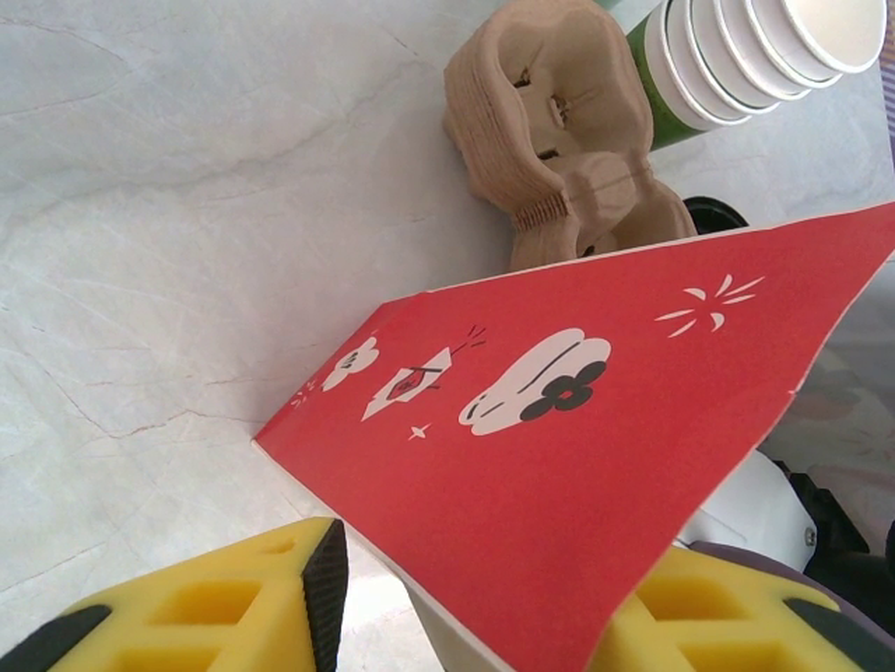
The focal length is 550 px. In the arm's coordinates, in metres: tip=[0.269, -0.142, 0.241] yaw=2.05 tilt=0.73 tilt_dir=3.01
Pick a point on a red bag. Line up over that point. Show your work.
Red bag: pixel (588, 478)
Spot straight below the gripper: (444, 545)
Error right in the image: about 0.011 m
Error up in the image: about 0.013 m
Image right, in the arm's axes = (cos(yaw), sin(yaw)) = (cos(2.05), sin(2.05)) = (-0.461, 0.887)
Image up, in the arm's axes = (-sin(yaw), cos(yaw)) = (-0.887, -0.461)
Move = error right * image right + error up * image up = 0.011 * (-0.461, 0.887) + 0.013 * (-0.887, -0.461) = (-0.017, 0.004) m
Goal = tip + move = (0.269, -0.142) + (-0.017, 0.004) = (0.252, -0.138) m
Distance to move = sqrt((-0.017)^2 + 0.004^2) = 0.017 m
Lined up to begin with (within 0.02 m)? 0.017 < 0.02, so yes
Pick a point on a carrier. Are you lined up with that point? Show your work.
Carrier: pixel (560, 140)
Spot straight below the gripper: (444, 545)
Error right in the image: about 0.169 m
Error up in the image: about 0.186 m
Image right, in the arm's axes = (cos(yaw), sin(yaw)) = (cos(2.05), sin(2.05)) = (-0.461, 0.887)
Image up, in the arm's axes = (-sin(yaw), cos(yaw)) = (-0.887, -0.461)
Move = error right * image right + error up * image up = 0.169 * (-0.461, 0.887) + 0.186 * (-0.887, -0.461) = (-0.243, 0.064) m
Goal = tip + move = (0.269, -0.142) + (-0.243, 0.064) = (0.026, -0.078) m
Distance to move = sqrt((-0.243)^2 + 0.064^2) = 0.251 m
Lined up (within 0.02 m)? 0.251 >= 0.02, so no
